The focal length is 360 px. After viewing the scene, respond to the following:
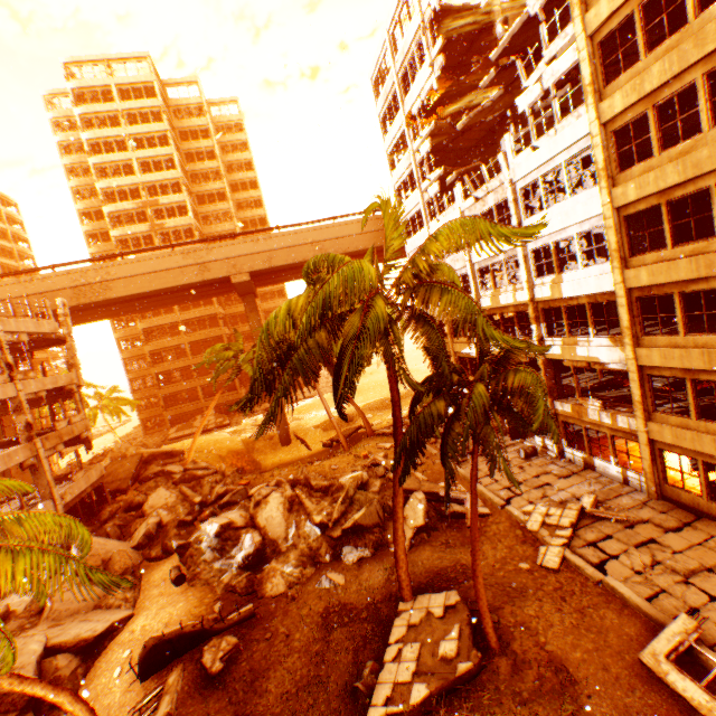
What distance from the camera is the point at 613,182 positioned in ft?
43.2

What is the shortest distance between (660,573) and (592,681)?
458 centimetres

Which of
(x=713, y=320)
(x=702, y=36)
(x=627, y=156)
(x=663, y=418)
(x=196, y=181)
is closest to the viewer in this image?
(x=702, y=36)

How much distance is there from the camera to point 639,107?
11.8 metres

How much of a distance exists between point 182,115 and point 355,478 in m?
60.6

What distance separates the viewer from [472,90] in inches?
1016

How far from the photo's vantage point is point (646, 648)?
8961mm

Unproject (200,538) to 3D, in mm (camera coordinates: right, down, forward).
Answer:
(-7443, 8556, 16953)

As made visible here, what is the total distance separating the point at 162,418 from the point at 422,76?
59.3m

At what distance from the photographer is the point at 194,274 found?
31609 mm

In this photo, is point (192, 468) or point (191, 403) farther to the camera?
point (191, 403)

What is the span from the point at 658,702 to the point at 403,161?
1242 inches

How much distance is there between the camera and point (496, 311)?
2202cm

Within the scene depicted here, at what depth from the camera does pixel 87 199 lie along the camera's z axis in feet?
172

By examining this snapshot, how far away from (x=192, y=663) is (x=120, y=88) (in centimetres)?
6008

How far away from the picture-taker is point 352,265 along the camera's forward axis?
722cm

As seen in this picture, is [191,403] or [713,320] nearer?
[713,320]

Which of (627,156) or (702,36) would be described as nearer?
(702,36)

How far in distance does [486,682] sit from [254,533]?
35.5 feet

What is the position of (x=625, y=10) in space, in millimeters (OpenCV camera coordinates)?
(8572, -11113, 11453)

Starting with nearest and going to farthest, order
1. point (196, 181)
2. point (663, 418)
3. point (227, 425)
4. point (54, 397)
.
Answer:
point (663, 418) < point (54, 397) < point (227, 425) < point (196, 181)

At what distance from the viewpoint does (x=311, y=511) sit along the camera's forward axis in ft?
55.1

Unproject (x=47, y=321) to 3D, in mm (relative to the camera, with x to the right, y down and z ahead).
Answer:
(-18184, -2130, 20969)
